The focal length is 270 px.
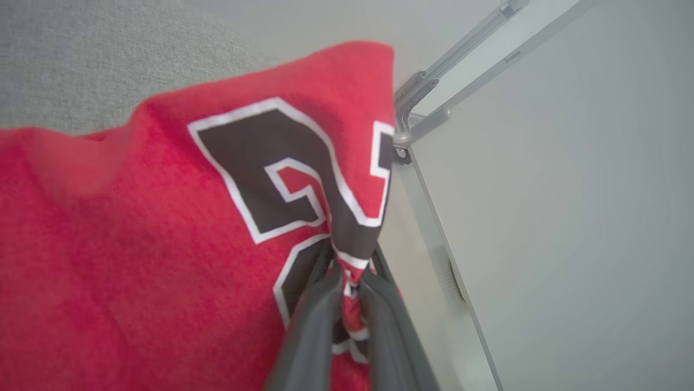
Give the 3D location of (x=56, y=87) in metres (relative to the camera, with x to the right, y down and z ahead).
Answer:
(-0.151, -0.056, 0.131)

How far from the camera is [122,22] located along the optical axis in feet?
0.558

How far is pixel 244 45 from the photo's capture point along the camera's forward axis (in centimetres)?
23.4

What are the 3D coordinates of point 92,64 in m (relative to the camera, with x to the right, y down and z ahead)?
(-0.146, -0.075, 0.147)

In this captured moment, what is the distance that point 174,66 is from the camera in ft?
0.590

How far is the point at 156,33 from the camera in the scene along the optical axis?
18.3cm

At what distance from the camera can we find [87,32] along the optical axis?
0.153m

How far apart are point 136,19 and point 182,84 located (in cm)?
5.9

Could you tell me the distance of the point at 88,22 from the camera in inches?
6.13

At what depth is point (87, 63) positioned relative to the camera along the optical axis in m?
0.145

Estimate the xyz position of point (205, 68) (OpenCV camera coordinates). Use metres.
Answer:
(-0.104, -0.093, 0.195)

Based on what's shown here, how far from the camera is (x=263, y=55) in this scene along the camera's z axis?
9.56 inches

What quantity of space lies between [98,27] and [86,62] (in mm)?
32

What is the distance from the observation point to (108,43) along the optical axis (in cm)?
15.9
